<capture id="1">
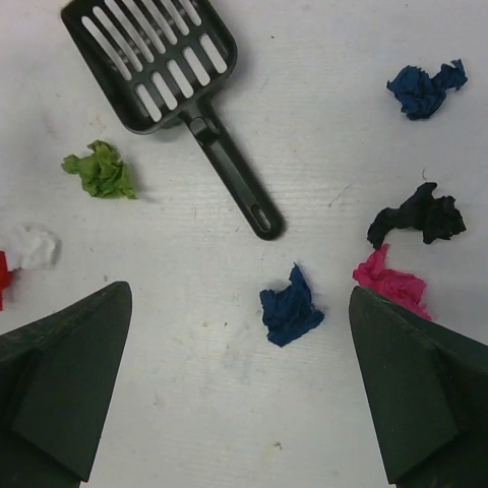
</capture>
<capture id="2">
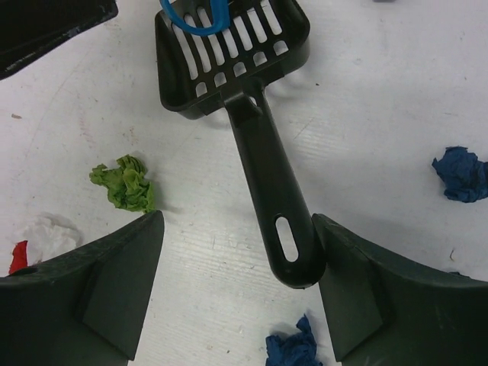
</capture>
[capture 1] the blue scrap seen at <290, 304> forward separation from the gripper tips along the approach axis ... 64 mm
